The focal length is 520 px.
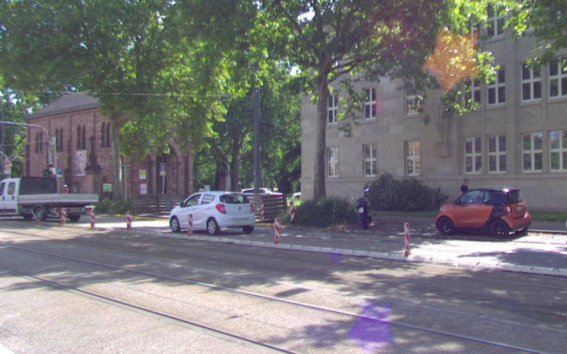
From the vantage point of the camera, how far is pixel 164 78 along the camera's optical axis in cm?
4069

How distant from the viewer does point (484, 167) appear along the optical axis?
26.6m

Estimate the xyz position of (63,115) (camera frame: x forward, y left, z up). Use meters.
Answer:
(60.06, 23.40, 6.45)

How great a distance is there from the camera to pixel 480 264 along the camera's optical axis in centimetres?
914

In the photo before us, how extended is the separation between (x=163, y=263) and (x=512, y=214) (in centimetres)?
1019

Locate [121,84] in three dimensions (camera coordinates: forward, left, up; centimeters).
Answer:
(3909, 1139, 642)

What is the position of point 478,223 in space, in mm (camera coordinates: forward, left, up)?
(15650, -6040, -1413)

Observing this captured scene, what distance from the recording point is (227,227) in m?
17.4

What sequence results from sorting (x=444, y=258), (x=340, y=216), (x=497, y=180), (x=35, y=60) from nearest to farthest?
1. (x=444, y=258)
2. (x=340, y=216)
3. (x=497, y=180)
4. (x=35, y=60)

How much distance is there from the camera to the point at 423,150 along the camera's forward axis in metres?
29.2

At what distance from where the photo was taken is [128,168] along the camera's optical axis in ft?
175

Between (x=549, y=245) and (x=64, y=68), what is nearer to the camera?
(x=549, y=245)

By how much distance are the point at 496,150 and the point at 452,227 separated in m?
18.1

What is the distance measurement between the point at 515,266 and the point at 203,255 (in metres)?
6.97

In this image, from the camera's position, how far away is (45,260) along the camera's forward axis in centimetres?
1259

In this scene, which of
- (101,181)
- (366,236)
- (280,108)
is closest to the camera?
(366,236)

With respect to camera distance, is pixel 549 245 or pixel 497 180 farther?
pixel 497 180

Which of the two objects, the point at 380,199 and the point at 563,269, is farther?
the point at 380,199

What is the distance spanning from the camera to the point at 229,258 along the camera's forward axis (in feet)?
38.9

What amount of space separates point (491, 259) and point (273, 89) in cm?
5171

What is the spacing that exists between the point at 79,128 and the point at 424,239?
49801 mm

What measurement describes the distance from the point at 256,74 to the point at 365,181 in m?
9.91

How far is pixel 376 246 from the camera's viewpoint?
543 inches
